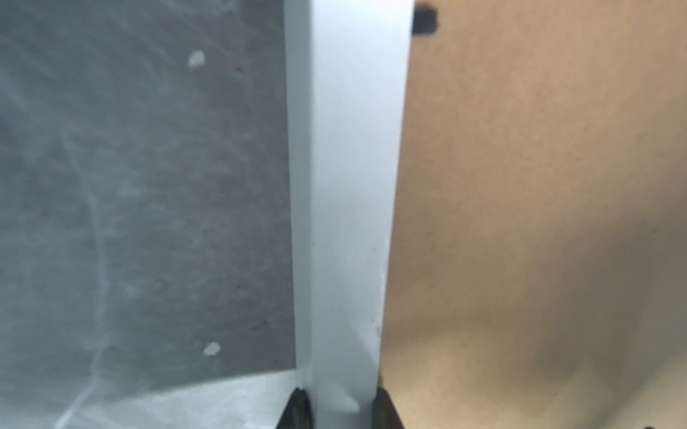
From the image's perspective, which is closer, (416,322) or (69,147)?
(69,147)

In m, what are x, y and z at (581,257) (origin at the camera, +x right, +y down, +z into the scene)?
(0.076, 0.013, 0.098)

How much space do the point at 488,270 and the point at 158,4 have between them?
0.100 metres

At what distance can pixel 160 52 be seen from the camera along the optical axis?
65 mm

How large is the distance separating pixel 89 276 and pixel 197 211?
0.029m

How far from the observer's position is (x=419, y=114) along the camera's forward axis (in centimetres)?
7.2

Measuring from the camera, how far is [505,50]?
0.071 meters

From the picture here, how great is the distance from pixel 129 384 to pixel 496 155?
117mm

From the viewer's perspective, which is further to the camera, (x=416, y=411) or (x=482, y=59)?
(x=416, y=411)

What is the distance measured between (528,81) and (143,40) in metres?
0.085

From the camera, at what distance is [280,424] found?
0.075 metres

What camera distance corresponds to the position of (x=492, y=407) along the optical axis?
112mm

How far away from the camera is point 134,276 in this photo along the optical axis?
0.077m

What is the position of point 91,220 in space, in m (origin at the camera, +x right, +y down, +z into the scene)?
(-0.058, 0.001, 0.071)

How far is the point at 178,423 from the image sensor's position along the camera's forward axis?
0.095 m

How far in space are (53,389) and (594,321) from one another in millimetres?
173

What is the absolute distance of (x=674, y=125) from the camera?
91 millimetres

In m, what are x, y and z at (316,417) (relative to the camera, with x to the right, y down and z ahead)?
(-0.007, 0.050, 0.079)

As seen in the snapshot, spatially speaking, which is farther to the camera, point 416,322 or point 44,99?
point 416,322

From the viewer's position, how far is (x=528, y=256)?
0.303ft

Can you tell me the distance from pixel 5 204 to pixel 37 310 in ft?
0.082
